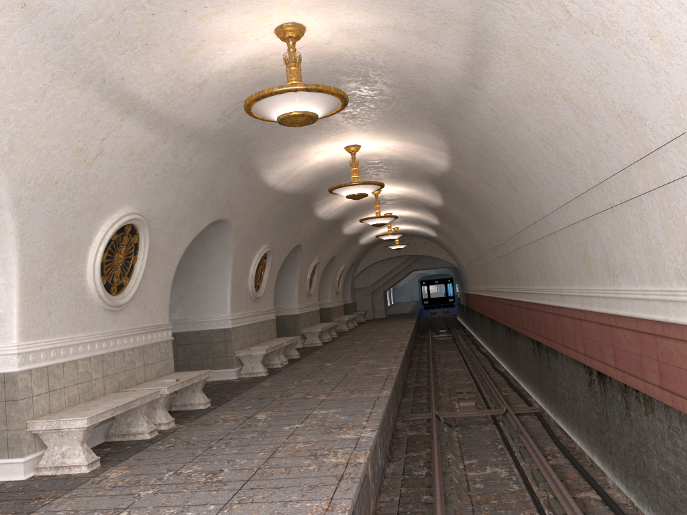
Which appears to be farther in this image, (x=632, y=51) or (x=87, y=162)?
(x=87, y=162)

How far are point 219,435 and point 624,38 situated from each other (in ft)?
17.5

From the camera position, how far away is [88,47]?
4795mm

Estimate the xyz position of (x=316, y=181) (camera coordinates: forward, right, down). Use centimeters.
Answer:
(1235, -56, -158)

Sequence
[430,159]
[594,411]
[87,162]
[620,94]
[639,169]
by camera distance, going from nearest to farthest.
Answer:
[620,94] → [639,169] → [87,162] → [594,411] → [430,159]

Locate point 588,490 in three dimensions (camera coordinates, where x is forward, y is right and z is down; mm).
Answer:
(6662, 2746, 2611)

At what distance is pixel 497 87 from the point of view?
584cm

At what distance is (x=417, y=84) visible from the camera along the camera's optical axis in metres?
6.96

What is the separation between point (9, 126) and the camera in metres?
4.75

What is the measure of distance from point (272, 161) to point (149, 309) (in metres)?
3.17

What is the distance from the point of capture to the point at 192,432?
679 cm

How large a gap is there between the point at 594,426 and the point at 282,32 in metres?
5.96

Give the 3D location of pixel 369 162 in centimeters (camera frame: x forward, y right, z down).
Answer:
(1199, 52, -191)

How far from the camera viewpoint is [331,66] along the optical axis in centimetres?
679

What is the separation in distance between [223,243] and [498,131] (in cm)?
577

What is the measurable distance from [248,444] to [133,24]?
4.01 meters

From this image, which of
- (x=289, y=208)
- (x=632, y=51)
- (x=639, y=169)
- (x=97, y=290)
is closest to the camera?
(x=632, y=51)

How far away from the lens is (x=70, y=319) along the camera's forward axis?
6.31 meters

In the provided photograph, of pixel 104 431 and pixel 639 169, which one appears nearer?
pixel 639 169

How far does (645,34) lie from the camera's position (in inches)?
133

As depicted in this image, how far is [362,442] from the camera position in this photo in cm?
560

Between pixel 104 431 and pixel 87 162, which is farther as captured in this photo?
pixel 104 431

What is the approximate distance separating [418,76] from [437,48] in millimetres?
956
